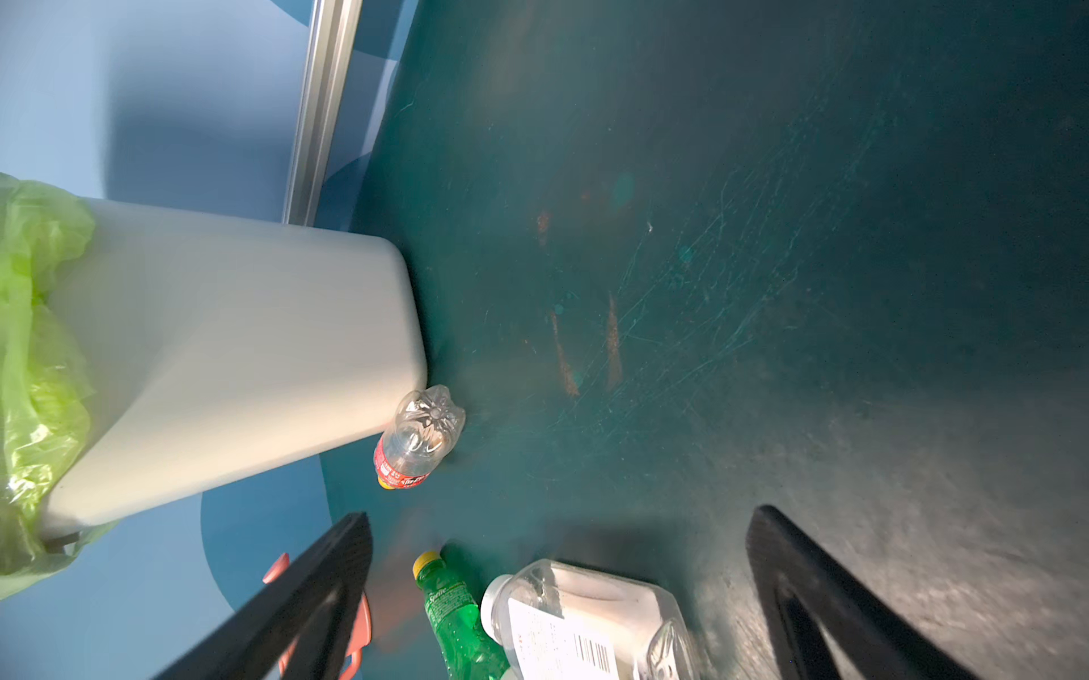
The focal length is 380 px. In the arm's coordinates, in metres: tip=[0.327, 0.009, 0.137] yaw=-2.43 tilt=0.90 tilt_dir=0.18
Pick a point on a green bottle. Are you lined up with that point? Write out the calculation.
Green bottle: at (474, 657)
Going straight down, the gripper lands at: (739, 416)
Error right in the image ≈ -0.187 m
Error up in the image ≈ -0.222 m
Image right, in the arm's axes = (cos(yaw), sin(yaw)) = (cos(-2.43), sin(-2.43)) = (-0.757, -0.653)
Image up, in the arm's axes = (-sin(yaw), cos(yaw)) = (0.653, -0.757)
Move = error right × image right + error up × image up = -0.187 × (-0.757, -0.653) + (-0.222) × (0.653, -0.757) = (-0.003, 0.290) m
New position = tip + move = (0.327, 0.009) + (-0.003, 0.290) = (0.324, 0.299) m
Distance to move = √((-0.003)² + 0.290²) = 0.290 m
Lined up (within 0.02 m)? 0.290 ≥ 0.02, so no
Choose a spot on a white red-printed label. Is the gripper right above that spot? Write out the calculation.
White red-printed label: at (391, 477)
Going straight down, the gripper lands at: (739, 416)
Error right in the image ≈ -0.291 m
Error up in the image ≈ -0.111 m
Image right, in the arm's axes = (cos(yaw), sin(yaw)) = (cos(-2.43), sin(-2.43)) = (-0.757, -0.653)
Image up, in the arm's axes = (-sin(yaw), cos(yaw)) = (0.653, -0.757)
Move = error right × image right + error up × image up = -0.291 × (-0.757, -0.653) + (-0.111) × (0.653, -0.757) = (0.148, 0.274) m
New position = tip + move = (0.327, 0.009) + (0.148, 0.274) = (0.475, 0.283) m
Distance to move = √(0.148² + 0.274²) = 0.311 m
Lined up (within 0.02 m)? 0.311 ≥ 0.02, so no
